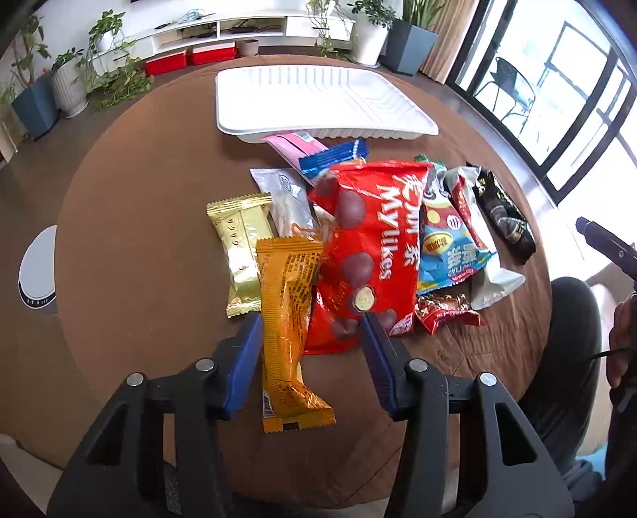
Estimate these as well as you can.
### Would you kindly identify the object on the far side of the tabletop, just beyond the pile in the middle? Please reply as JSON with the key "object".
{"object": "empty white tray"}

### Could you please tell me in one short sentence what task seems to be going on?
A gripper seems to be about to pick up packaged snacks from a pile, perhaps to put them in the tray.

### How far into the scene is the blue bag at x=446, y=247, counting from the camera? (Unit: cm) Format: JSON
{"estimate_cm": 18.2}

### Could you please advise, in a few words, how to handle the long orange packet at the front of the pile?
Grip gently across its narrow width.

